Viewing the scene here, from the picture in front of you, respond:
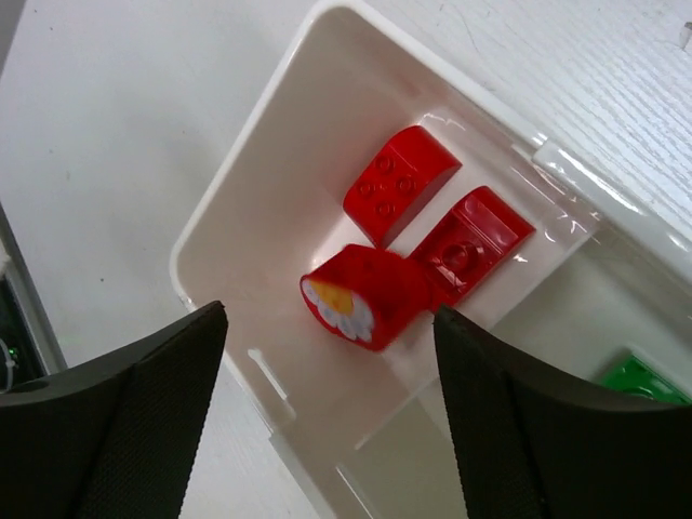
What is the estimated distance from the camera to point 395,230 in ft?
0.726

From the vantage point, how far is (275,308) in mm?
228

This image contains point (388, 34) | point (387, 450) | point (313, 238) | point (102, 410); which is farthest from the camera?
point (313, 238)

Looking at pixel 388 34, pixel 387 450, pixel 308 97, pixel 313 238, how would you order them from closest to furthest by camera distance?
pixel 388 34, pixel 308 97, pixel 387 450, pixel 313 238

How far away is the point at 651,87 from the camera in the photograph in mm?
172

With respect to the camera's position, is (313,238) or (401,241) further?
(313,238)

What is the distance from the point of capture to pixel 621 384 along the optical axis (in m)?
0.168

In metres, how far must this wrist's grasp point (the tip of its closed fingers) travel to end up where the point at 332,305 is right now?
0.061

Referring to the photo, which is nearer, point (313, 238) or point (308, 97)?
point (308, 97)

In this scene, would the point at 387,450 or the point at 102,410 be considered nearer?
the point at 102,410

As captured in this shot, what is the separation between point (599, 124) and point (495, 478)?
16.2 centimetres

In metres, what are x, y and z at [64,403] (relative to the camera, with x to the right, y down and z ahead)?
(-0.044, 0.022, 0.066)

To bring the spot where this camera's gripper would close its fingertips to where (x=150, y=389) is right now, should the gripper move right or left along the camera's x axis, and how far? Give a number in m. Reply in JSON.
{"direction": "left", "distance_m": 0.037}

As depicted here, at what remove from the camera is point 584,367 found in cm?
18.5

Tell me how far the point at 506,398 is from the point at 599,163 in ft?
0.477

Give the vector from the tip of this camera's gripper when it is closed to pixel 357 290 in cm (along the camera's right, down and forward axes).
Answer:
(1.1, -0.5, 5.1)

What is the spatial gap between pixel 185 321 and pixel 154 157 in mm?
274

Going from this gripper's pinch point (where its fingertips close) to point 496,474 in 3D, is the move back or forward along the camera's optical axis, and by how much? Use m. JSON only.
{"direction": "back", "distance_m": 0.061}

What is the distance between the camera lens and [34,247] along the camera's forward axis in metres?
0.478

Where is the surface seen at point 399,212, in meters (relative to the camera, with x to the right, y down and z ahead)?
(0.027, -0.027, 0.212)

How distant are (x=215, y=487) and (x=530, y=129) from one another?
33.9 centimetres

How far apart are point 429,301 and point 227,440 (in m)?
0.209

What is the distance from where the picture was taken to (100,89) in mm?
390

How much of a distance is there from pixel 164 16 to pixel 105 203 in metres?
0.173

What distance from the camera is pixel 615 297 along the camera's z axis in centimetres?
17.8

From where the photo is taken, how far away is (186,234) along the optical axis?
18.9 centimetres

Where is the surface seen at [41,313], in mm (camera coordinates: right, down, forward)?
(-349, 54, 480)
